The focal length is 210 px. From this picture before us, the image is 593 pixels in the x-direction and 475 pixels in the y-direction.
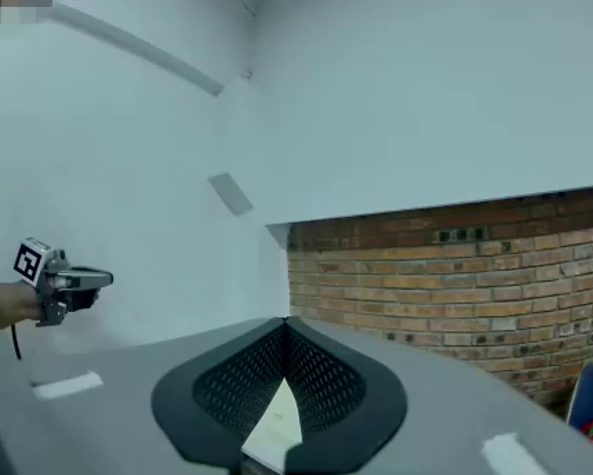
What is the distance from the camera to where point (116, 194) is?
0.579m

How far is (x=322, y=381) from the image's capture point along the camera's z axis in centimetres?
7.9

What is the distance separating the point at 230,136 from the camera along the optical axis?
84.1cm

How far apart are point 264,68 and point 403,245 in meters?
1.210

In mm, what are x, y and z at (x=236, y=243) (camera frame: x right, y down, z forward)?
(-300, 33, 1012)

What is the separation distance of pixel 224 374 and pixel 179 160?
0.934m

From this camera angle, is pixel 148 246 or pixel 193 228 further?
pixel 193 228

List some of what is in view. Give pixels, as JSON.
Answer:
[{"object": "table", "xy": [426, 452]}]

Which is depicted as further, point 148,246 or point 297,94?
point 297,94

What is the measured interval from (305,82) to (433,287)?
107.0cm

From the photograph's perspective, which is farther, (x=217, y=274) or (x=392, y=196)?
(x=217, y=274)

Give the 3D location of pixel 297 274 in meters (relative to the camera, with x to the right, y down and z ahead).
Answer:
(0.004, 0.189, 1.065)

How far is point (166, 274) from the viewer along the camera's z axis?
729mm

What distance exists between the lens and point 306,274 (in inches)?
40.65

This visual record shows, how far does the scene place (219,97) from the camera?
2.994 feet

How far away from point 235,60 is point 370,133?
2.992ft

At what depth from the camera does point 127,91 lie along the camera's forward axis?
0.563 metres

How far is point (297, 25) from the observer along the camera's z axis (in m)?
0.851
